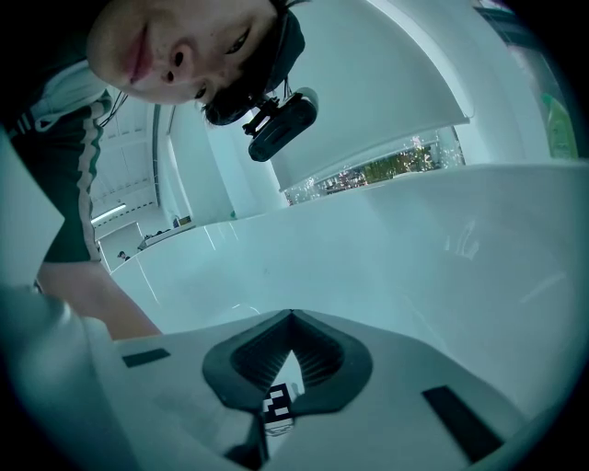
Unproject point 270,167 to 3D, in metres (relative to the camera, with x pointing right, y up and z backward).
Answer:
(-0.122, 0.337, -0.623)

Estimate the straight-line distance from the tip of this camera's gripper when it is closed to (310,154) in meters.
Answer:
0.534

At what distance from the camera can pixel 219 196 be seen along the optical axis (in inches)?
39.94

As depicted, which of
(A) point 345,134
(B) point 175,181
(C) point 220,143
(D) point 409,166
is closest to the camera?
(A) point 345,134

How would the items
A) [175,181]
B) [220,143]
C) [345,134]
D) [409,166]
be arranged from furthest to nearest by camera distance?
[175,181], [220,143], [409,166], [345,134]

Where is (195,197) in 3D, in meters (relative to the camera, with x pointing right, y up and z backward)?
(-1.112, 0.452, -1.326)

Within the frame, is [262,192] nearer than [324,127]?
No

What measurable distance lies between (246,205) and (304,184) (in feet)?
0.908

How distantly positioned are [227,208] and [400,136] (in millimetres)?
1084

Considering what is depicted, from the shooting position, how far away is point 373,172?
0.548 metres

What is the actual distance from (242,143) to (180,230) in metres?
0.959

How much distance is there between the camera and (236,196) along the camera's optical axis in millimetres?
624

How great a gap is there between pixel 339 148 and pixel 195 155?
1.337 meters

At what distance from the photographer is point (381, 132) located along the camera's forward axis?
31.0 cm

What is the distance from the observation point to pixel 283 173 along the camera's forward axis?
58.9 cm

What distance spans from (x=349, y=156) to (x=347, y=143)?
0.043 metres

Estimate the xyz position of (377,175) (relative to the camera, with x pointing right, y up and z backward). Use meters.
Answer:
(0.370, 0.282, -0.543)

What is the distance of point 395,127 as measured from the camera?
0.280 m

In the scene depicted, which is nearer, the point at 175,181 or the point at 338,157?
the point at 338,157

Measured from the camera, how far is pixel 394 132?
0.947ft

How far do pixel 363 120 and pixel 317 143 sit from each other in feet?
0.588

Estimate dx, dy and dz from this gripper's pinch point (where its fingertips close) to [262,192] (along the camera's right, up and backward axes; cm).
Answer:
(-13.8, 25.3, -48.4)

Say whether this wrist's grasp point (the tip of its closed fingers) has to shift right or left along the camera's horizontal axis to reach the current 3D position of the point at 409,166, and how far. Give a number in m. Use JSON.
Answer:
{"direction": "right", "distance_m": 0.488}

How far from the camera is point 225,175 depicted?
60.8 cm

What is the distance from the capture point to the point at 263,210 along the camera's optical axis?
58.6 cm
